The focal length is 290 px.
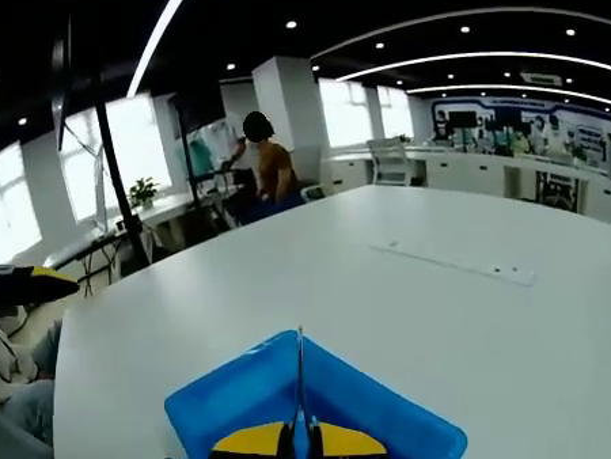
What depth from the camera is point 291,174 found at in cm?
209.9

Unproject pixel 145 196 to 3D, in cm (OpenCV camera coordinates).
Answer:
(-163.8, -40.9, 264.6)

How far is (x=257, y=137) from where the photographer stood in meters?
2.041

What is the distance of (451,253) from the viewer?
44.2 cm

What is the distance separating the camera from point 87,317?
432 millimetres

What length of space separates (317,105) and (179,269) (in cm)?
379.8

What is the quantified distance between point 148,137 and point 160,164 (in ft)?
1.547

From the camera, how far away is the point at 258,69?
12.088 feet

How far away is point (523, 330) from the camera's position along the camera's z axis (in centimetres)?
23.0

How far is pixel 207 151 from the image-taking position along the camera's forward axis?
178.6 cm

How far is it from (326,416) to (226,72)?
4763mm

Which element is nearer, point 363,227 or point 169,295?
point 169,295

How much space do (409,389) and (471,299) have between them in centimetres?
16.7

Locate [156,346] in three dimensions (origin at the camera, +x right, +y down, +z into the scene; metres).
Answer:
(-0.196, 0.146, 0.315)

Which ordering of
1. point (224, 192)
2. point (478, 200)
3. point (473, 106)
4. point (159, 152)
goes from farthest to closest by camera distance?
point (473, 106) > point (159, 152) > point (224, 192) > point (478, 200)

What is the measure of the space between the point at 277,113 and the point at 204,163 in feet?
7.216

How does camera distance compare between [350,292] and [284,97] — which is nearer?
[350,292]

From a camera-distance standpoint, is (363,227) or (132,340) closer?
(132,340)

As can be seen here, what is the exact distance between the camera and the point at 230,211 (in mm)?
2228

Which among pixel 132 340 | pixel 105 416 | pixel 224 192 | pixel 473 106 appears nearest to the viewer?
pixel 105 416

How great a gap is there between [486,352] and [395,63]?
533.4 cm

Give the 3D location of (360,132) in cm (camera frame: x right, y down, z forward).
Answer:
(106.2, -193.2, 533.8)

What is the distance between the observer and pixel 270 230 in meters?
0.742
